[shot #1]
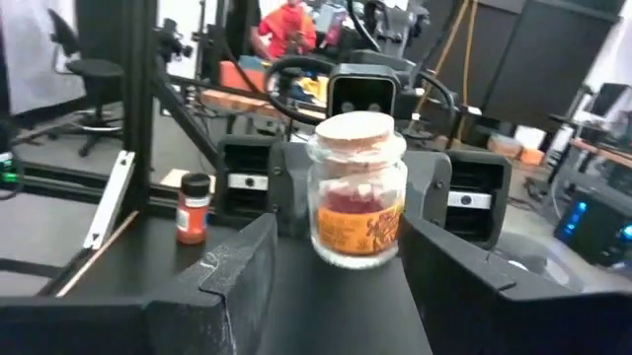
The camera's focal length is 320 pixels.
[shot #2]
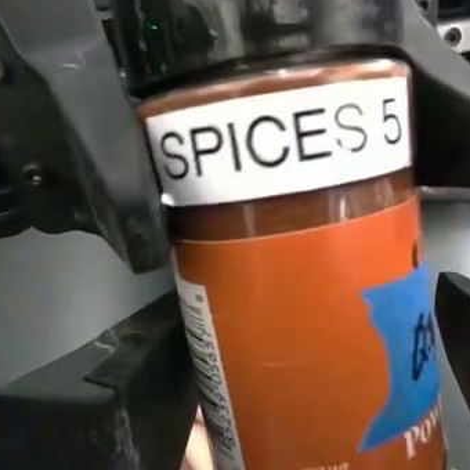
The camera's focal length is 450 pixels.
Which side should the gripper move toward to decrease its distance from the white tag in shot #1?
left

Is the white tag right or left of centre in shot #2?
right

